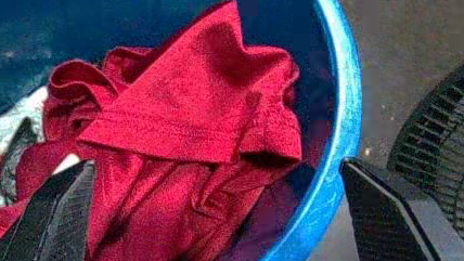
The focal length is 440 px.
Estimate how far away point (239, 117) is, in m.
0.271
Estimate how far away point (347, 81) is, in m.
0.217
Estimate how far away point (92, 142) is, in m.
0.253
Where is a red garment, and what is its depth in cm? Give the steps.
Location: (182, 154)
Edges: (54, 70), (232, 240)
Apparent size = √((232 − 54)² + (240 − 70)²) = 246 px
Physical size ≈ 15.5 cm
Depth = focal length × physical size ÷ apparent size = 440 × 15.5 ÷ 246 = 27.7 cm
